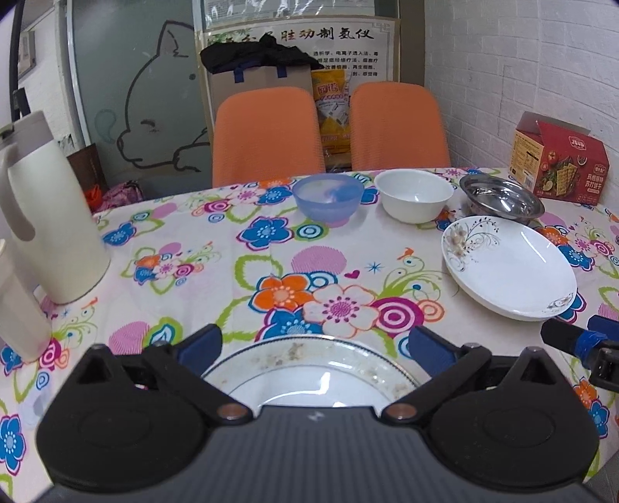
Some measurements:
What's the camera depth reading for the surface at [455, 41]? (in centimetres)
~83.9 cm.

What's the camera depth reading for the surface at [314, 366]? (in centimetres)
~20.9 cm.

What's the camera depth reading for the surface at [169, 182]? (in centimetres)
~142.3 cm.

What's the camera depth reading for the surface at [520, 67]? (in centimetres)
~57.6 cm.

What's the camera depth reading for the surface at [308, 89]? (in centimetres)
~104.7 cm.

What's the camera depth reading for the surface at [407, 404]? (in centimetres)
~6.3 cm.

